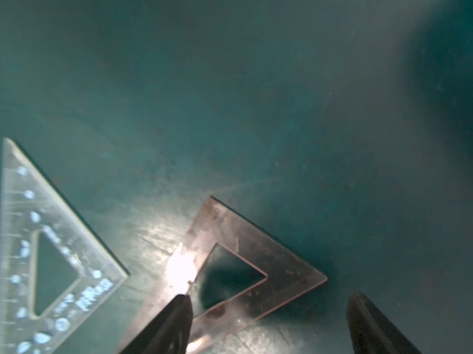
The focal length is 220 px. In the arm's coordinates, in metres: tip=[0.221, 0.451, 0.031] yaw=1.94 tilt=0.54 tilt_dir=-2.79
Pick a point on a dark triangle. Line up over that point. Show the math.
Dark triangle: pixel (249, 239)
Going straight down, the gripper lands at: (263, 293)
Error right in the image ~ -0.007 m
Error up in the image ~ 0.026 m
Image right, in the arm's axes = (cos(yaw), sin(yaw)) = (cos(1.94), sin(1.94)) = (-0.361, 0.933)
Image up, in the arm's axes = (-sin(yaw), cos(yaw)) = (-0.933, -0.361)
Move = error right * image right + error up * image up = -0.007 * (-0.361, 0.933) + 0.026 * (-0.933, -0.361) = (-0.022, -0.016) m
Target = tip + move = (0.221, 0.451) + (-0.022, -0.016) = (0.199, 0.435) m
Distance to move = sqrt((-0.022)**2 + (-0.016)**2) = 0.027 m
Lined up before moving (within 0.02 m)? 0.027 >= 0.02, so no
